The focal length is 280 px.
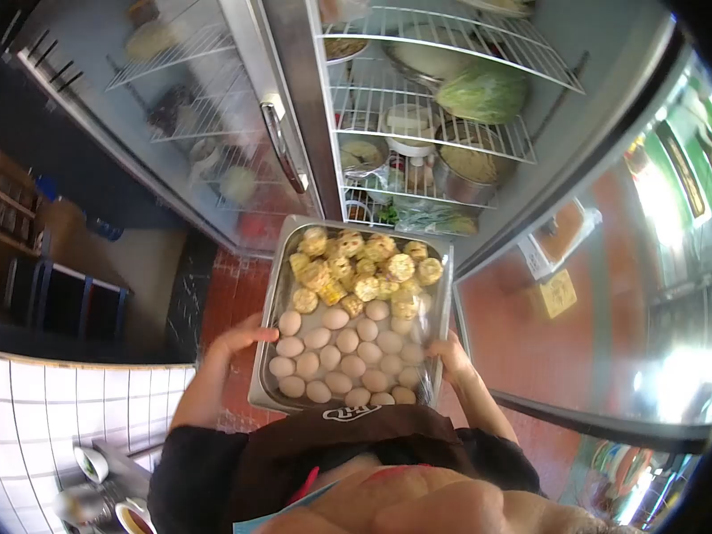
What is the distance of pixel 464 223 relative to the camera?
97.3cm

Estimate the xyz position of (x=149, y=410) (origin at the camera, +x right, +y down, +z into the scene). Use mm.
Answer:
(-929, 680, 862)

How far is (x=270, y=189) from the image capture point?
43.07 inches

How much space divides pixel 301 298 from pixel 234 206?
0.83 m

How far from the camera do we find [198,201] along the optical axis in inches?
37.48

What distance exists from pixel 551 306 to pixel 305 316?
52.86 inches

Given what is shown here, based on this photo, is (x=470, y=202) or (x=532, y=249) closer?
(x=470, y=202)

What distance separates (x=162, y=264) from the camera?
5.006ft

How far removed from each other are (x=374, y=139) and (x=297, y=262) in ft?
1.76

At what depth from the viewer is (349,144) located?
804mm

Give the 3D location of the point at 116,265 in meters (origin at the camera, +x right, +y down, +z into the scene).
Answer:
(-2.127, 0.000, 1.752)

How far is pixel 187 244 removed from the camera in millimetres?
1518

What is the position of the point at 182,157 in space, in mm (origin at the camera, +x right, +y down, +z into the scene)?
(-587, -375, 744)

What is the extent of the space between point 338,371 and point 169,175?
32.66 inches

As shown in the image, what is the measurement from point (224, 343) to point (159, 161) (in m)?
0.67

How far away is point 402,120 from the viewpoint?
1.15 meters

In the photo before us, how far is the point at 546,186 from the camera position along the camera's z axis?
528 millimetres

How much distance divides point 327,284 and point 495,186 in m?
0.64

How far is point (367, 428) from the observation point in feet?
0.88
